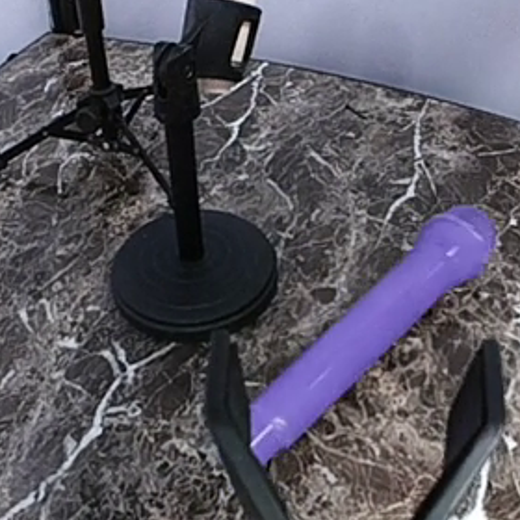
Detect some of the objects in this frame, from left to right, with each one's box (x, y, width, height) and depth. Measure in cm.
black round-base stand: [111, 210, 168, 134]; 38.7 cm
purple plastic rod: [251, 206, 245, 258]; 39.1 cm

